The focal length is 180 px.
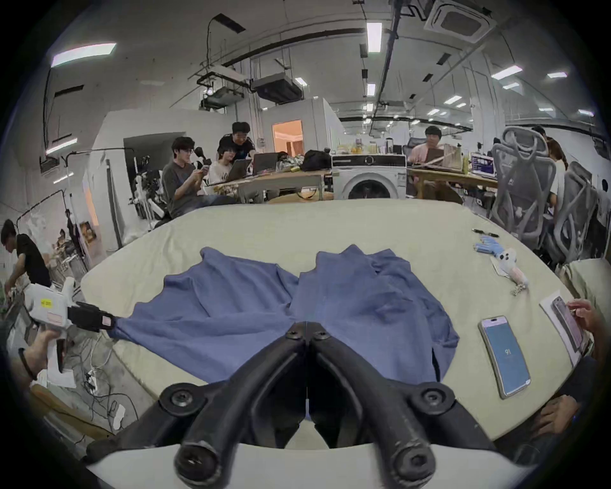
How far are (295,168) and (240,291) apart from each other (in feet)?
4.331

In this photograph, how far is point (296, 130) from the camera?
5451 millimetres

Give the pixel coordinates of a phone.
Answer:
(506, 357)

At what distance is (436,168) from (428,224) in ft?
2.872

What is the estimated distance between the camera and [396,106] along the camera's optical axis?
566.8cm

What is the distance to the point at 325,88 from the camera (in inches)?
215.64

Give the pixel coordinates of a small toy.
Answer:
[506, 261]

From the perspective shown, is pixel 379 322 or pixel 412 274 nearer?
pixel 379 322

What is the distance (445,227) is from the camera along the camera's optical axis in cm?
54.6

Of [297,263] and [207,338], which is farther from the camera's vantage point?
[297,263]

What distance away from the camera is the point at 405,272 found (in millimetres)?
325

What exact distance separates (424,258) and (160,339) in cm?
60.3

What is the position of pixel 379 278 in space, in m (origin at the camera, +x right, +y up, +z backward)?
(0.134, -0.062, -0.307)

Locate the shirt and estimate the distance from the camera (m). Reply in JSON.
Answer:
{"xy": [231, 314], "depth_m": 0.291}

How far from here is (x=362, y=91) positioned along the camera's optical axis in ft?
17.722

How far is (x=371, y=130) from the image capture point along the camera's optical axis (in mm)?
6537

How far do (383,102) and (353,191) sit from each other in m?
7.771

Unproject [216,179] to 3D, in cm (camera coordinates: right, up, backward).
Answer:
(-104.3, 76.3, -186.8)

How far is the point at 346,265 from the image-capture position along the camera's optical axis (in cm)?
35.0

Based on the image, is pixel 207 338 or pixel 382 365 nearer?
pixel 382 365
